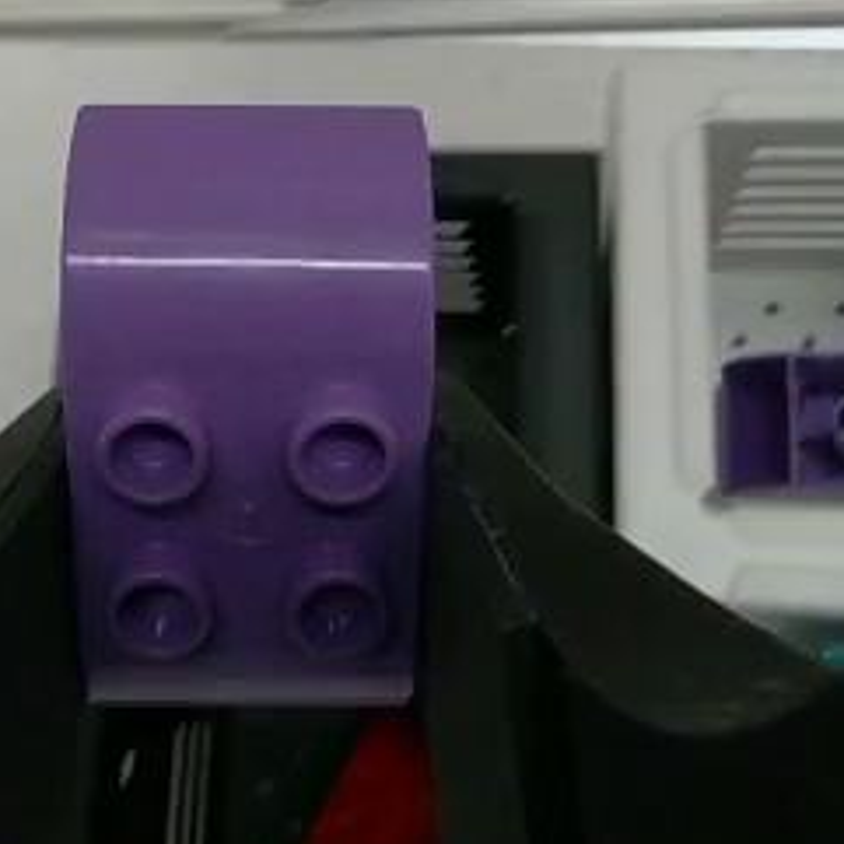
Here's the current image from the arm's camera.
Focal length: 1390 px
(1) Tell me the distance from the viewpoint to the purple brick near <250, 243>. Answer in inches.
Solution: About 4.6 in.
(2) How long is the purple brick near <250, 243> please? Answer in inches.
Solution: About 2.2 in.
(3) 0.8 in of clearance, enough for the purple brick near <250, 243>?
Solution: No.
